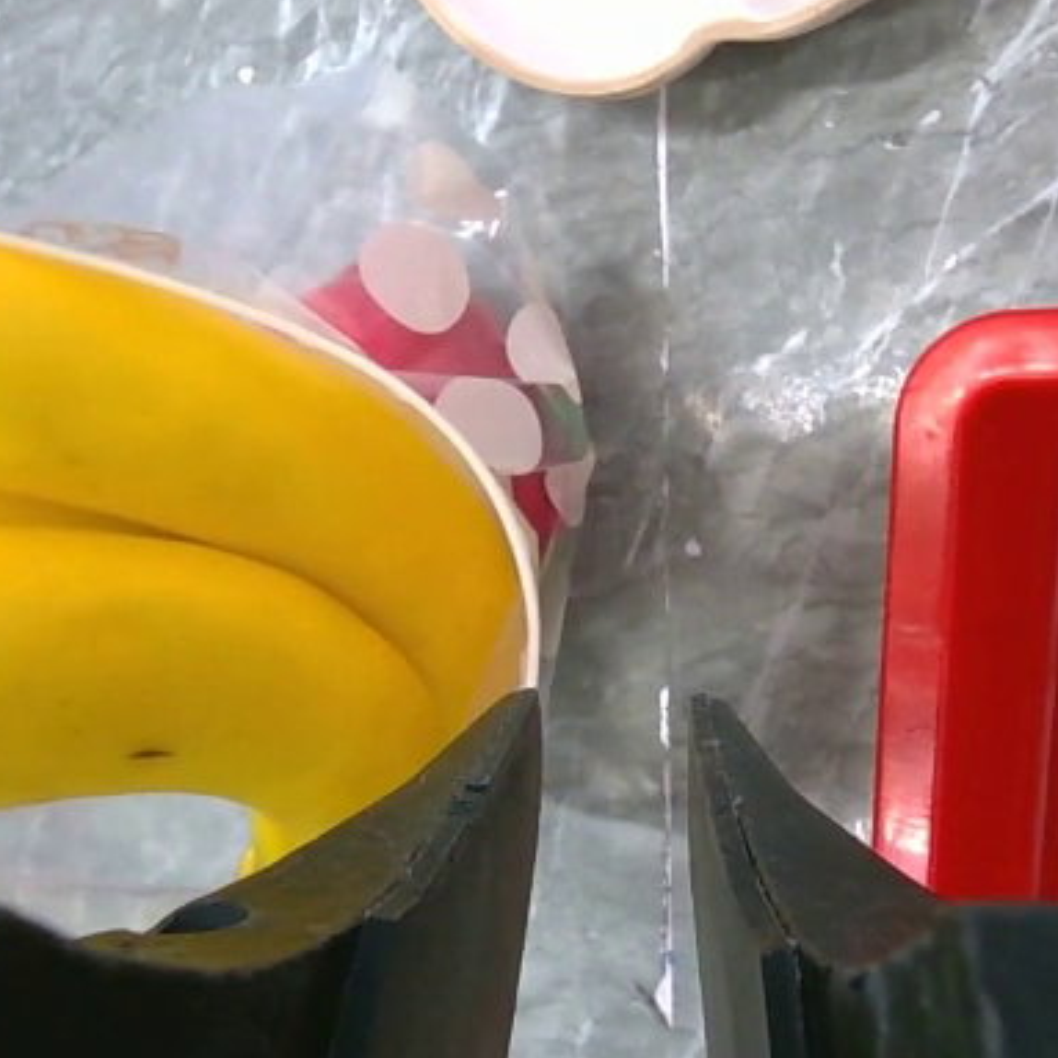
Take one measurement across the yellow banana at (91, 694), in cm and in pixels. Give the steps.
Actual size ≈ 3.5 cm
Opposite edges: (90, 795), (93, 532)
Apparent size = √((93 − 90)² + (795 − 532)²) = 263 px
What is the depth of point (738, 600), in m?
0.310
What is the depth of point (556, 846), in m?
0.350
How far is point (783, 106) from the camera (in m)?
0.293
